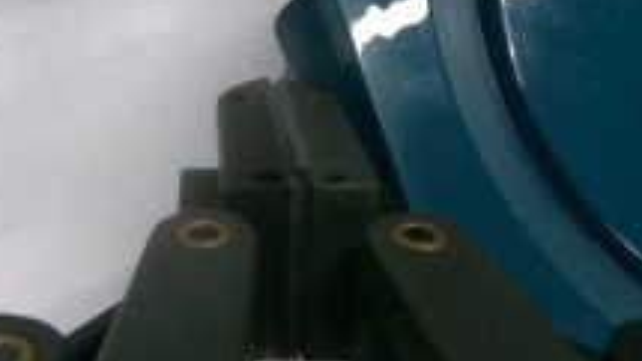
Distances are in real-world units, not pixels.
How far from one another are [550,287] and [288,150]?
0.148 feet

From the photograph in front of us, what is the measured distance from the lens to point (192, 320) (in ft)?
0.21

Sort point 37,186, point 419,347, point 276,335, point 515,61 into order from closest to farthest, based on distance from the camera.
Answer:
point 419,347, point 276,335, point 515,61, point 37,186

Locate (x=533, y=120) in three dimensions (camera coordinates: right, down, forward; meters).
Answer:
(0.033, -0.010, 0.109)

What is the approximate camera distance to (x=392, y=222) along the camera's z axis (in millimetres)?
83

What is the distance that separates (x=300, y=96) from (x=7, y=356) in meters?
0.06

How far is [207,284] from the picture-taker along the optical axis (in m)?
0.07

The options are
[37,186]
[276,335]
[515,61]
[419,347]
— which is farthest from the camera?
[37,186]

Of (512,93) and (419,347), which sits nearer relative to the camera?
(419,347)

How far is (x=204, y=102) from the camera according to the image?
0.15 metres

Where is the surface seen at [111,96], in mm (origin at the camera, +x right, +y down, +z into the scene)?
(-48, -19, 144)

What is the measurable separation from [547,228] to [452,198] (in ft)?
0.06

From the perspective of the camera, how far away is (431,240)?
3.25 inches

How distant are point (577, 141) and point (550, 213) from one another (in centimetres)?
1.2

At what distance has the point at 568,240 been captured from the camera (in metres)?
0.11

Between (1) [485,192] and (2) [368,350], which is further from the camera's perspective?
(1) [485,192]

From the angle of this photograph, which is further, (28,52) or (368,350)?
(28,52)

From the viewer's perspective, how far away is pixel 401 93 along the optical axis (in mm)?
103

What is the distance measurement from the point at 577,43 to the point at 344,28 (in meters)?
0.04

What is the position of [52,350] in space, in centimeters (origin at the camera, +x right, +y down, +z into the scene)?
(-2.5, 1.6, 5.9)

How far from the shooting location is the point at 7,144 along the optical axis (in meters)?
0.14

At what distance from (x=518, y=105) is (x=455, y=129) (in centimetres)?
1.2

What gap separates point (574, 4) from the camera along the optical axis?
0.12 meters
